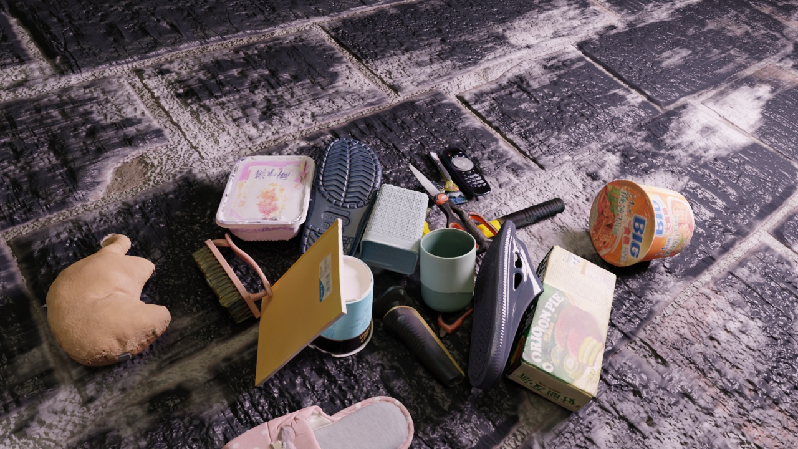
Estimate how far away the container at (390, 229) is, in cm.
90.8
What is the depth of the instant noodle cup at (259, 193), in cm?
92.6
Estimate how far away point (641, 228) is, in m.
0.945
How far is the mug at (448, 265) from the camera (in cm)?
87.1
